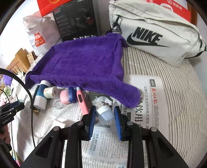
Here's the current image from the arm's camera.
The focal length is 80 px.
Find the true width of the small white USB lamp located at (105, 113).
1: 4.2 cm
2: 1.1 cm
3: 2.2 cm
3
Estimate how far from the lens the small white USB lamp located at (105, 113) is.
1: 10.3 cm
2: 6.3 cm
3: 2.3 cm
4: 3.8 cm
1
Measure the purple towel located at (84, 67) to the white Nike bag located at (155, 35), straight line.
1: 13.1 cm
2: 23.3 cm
2
